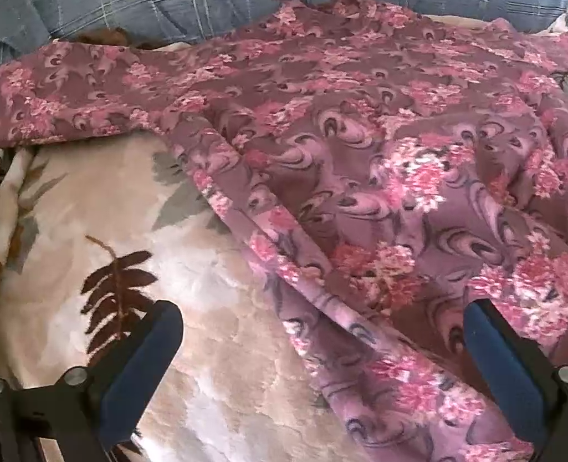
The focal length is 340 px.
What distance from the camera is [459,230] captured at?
0.17 metres

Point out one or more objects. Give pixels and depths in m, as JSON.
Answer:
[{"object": "cream leaf-print blanket", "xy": [79, 231], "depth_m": 0.231}]

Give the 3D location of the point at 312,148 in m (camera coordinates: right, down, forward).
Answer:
(0.019, -0.054, 0.222)

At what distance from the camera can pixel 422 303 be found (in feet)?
0.57

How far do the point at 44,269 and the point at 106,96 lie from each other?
0.20 m

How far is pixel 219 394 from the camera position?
0.542 feet

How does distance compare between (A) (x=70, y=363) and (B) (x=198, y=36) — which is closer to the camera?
(A) (x=70, y=363)

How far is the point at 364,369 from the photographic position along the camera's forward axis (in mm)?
159

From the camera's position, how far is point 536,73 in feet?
0.89

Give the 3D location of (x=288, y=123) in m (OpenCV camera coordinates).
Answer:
(0.002, -0.082, 0.255)

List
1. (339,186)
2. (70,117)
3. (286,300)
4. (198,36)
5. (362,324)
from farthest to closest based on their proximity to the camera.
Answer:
(198,36) → (70,117) → (339,186) → (286,300) → (362,324)

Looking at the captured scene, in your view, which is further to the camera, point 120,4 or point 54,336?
point 120,4

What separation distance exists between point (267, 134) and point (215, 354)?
0.15 m

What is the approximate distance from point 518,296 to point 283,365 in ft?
0.41

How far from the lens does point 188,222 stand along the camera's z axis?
21.6cm

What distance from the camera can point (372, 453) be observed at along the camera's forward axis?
14.0 cm

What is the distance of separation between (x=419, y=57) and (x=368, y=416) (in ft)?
1.16

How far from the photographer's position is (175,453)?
15.1cm
